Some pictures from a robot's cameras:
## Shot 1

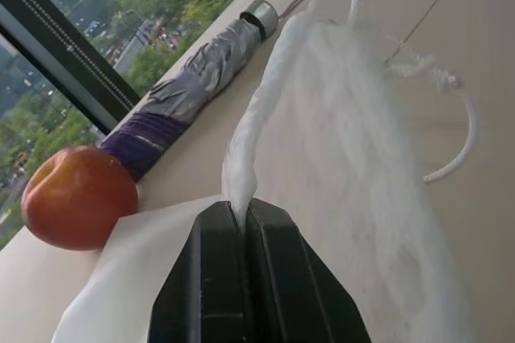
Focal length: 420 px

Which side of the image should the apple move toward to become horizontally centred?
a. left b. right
b
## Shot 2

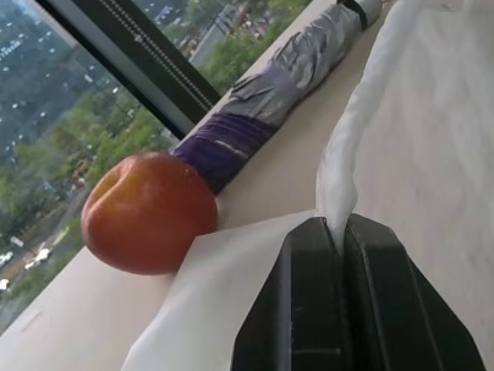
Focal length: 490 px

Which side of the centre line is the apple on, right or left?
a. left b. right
a
